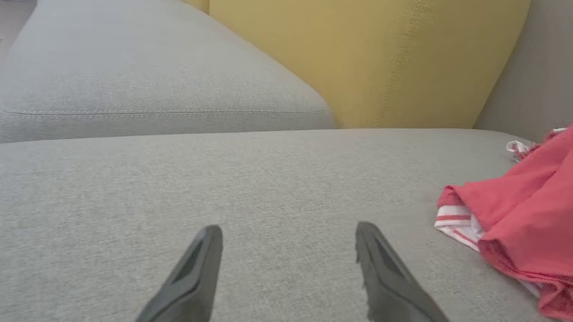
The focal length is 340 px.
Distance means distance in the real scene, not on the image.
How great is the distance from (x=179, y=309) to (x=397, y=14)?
621mm

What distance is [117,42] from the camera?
64.4 cm

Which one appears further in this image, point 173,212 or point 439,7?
point 439,7

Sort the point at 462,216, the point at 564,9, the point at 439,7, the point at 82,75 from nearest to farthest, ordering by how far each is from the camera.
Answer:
the point at 462,216 → the point at 82,75 → the point at 439,7 → the point at 564,9

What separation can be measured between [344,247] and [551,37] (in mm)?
691

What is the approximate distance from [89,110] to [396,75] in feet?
1.607

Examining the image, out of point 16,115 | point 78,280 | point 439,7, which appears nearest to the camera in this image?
point 78,280

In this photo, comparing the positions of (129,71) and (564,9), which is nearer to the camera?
(129,71)

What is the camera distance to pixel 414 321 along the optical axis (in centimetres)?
6.7

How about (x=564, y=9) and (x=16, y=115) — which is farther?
(x=564, y=9)

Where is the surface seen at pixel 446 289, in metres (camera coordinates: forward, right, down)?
(0.203, 0.101, 0.080)

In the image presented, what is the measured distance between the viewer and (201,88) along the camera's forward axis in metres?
0.555

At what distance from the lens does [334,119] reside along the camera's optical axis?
711 millimetres

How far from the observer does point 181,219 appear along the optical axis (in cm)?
22.0

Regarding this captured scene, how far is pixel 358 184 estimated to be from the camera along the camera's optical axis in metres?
0.300

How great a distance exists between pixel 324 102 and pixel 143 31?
1.350ft

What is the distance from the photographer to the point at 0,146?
300 mm

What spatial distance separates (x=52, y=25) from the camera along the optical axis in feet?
2.373

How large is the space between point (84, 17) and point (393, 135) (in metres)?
0.740

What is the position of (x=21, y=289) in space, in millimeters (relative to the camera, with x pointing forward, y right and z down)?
(157, -131, 63)

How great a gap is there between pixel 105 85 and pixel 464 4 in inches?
22.55

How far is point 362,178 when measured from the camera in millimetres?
310

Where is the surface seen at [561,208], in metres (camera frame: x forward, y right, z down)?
(0.216, 0.181, 0.031)
